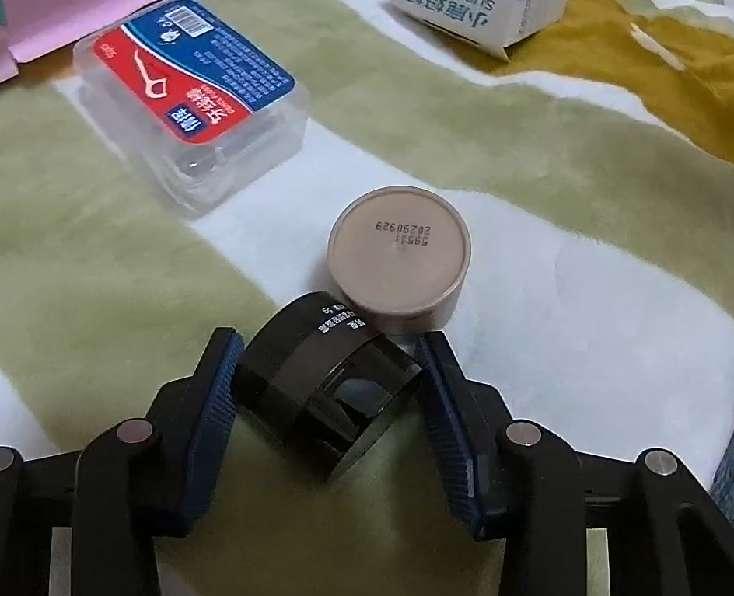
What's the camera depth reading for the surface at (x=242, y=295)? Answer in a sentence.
It's about 128 millimetres away.
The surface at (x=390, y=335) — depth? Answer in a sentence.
It's about 114 millimetres away.
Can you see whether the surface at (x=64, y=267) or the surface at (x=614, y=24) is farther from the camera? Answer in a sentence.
The more distant is the surface at (x=614, y=24).
